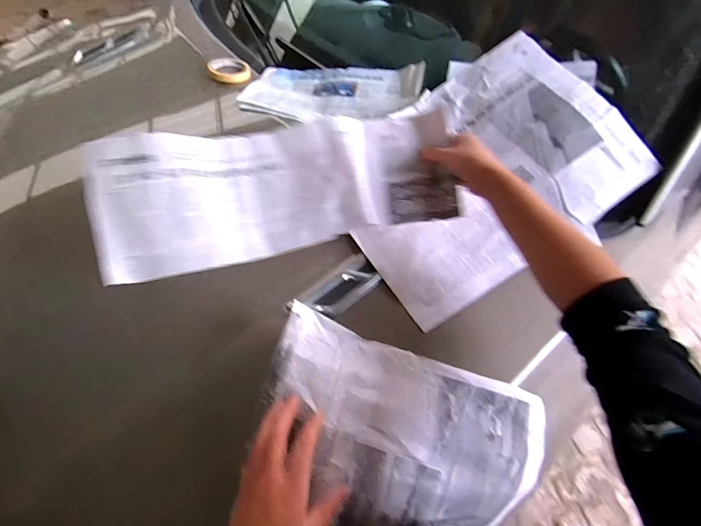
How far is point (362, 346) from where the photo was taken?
48.2 cm

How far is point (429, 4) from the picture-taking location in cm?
177.7

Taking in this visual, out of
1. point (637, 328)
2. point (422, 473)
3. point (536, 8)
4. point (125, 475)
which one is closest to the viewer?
point (637, 328)

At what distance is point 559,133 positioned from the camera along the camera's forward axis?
0.644 metres

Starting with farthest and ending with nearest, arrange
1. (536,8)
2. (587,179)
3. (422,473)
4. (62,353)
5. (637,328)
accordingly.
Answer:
1. (536,8)
2. (587,179)
3. (62,353)
4. (422,473)
5. (637,328)

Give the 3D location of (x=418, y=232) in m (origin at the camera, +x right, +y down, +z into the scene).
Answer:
(0.113, -0.051, 0.611)

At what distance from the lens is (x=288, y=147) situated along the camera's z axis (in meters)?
0.527

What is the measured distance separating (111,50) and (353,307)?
3.194 feet

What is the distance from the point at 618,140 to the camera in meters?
0.651

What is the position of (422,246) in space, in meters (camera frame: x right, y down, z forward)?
(0.118, -0.028, 0.598)

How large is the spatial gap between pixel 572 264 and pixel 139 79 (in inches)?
37.83

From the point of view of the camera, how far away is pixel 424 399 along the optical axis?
0.467 m

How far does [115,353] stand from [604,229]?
32.89 inches

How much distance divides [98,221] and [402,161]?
0.408 m

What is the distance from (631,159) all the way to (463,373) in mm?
497

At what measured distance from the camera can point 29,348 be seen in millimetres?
530

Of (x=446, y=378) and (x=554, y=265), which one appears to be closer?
(x=554, y=265)

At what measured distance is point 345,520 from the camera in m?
0.397

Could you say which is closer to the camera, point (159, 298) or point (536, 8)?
point (159, 298)

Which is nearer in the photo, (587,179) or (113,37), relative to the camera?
(587,179)

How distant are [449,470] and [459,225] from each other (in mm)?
365

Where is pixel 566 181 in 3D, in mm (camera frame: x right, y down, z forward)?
(365, -138, 618)

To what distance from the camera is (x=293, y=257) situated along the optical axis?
1.934 feet
